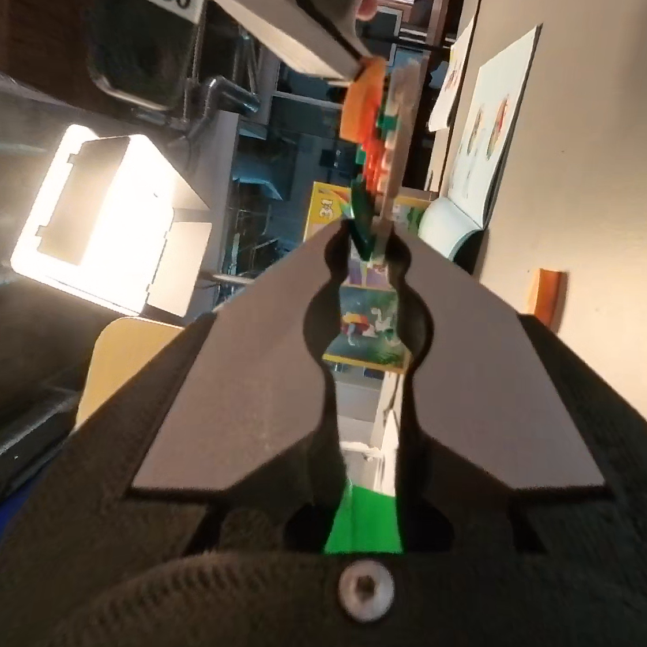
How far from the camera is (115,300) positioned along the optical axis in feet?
2.213

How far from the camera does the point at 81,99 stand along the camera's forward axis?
3739 millimetres

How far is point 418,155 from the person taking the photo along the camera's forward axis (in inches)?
100.05

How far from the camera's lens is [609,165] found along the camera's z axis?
5.81 inches

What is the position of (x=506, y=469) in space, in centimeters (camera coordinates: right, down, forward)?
(2.7, 2.0, 6.7)

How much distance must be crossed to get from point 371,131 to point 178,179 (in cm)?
68.0

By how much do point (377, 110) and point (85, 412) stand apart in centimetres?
58.5

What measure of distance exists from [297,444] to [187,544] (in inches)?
0.73

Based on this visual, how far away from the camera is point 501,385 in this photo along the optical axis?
78 mm

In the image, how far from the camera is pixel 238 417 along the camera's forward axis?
0.255 ft

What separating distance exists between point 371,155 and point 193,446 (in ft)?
0.282

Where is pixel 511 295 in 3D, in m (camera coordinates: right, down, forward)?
(0.098, -0.015, 0.228)

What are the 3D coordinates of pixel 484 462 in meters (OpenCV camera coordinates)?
(0.024, 0.020, 0.067)

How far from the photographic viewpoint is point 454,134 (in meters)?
0.496

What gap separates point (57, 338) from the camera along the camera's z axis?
4145 mm

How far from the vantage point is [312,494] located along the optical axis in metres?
0.080
